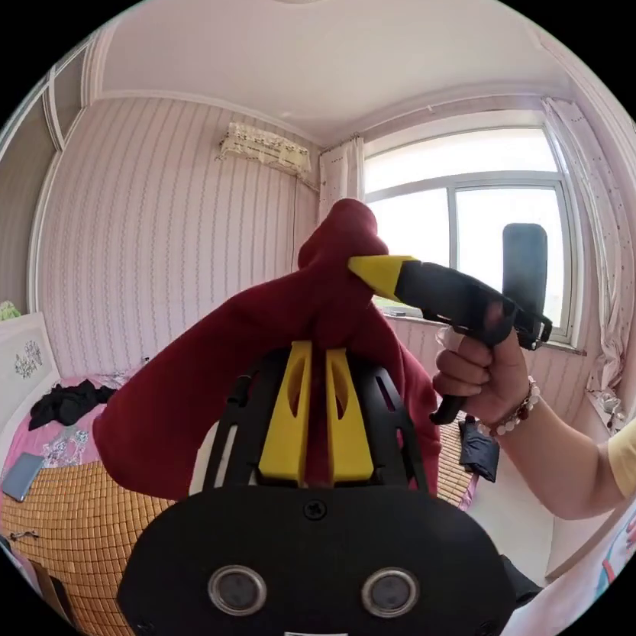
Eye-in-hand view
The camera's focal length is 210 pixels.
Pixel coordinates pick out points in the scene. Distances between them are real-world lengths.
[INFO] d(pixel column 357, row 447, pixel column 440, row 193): 2.57 metres
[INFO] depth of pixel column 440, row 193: 1.83 metres
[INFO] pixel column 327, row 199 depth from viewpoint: 2.46 metres
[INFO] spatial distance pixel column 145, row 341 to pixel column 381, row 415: 2.09 metres
